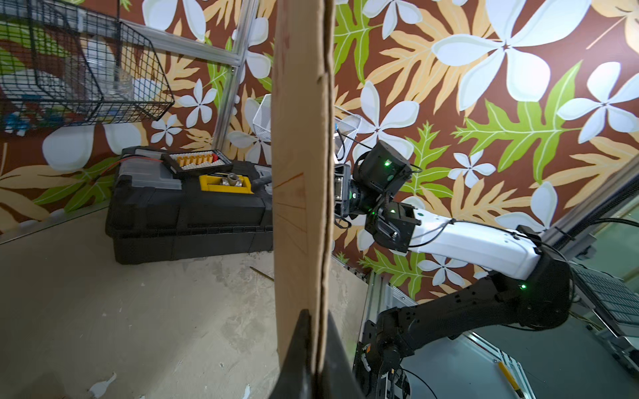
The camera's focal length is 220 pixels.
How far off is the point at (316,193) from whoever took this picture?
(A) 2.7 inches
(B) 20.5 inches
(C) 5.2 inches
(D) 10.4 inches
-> A
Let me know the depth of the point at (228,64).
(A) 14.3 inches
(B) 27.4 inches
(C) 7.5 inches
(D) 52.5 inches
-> B
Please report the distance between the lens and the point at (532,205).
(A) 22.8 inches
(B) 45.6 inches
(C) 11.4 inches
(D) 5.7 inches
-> A
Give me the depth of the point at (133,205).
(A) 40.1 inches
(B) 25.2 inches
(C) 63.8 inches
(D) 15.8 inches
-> D
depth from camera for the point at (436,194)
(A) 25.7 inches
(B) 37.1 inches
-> A
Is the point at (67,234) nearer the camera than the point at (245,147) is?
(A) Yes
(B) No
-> A
